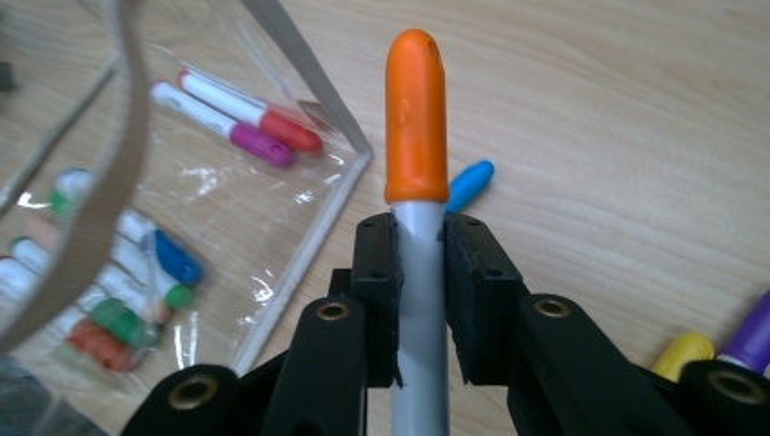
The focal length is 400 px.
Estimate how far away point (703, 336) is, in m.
0.191
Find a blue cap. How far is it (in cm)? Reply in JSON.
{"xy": [469, 184], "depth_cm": 23.1}
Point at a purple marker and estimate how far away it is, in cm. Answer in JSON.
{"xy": [745, 351], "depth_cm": 18.4}
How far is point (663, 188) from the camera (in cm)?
22.8
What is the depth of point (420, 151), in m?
0.100
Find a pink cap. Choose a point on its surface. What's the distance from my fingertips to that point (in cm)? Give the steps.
Where the fingertips would meet: pixel (415, 241), depth ~ 11.2 cm
Pink cap: pixel (253, 140), depth ~ 26.3 cm
Ahead = object depth - fingertip depth = 26.3 - 11.2 = 15.1 cm
Right of the fingertips ~ -9.6 cm
Down from the fingertips ~ -5.8 cm
Straight-line distance = sqrt(ahead**2 + right**2 + down**2) = sqrt(15.1**2 + (-9.6)**2 + (-5.8)**2) = 18.8 cm
